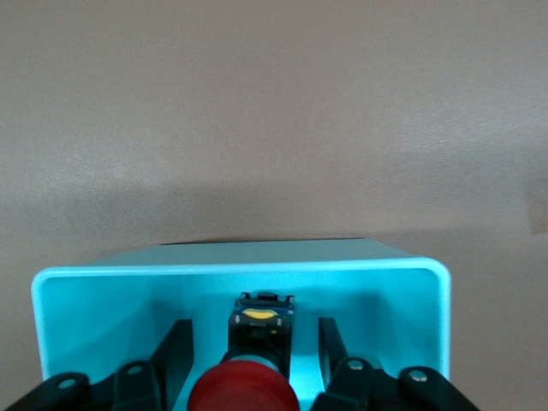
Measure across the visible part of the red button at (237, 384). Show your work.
Physical size: about 3.1 cm
Edges: (195, 384), (288, 384)
Apparent size = 288 - 195 = 93 px
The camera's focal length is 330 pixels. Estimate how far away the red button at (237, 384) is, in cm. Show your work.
Distance from the camera = focal length * physical size / apparent size = 330 * 3.1 / 93 = 11.0 cm
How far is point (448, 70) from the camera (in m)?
0.166
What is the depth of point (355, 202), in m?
0.176
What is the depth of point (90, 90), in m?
0.180
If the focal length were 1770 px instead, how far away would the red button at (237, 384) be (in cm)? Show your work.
Distance from the camera = focal length * physical size / apparent size = 1770 * 3.1 / 93 = 59.0 cm
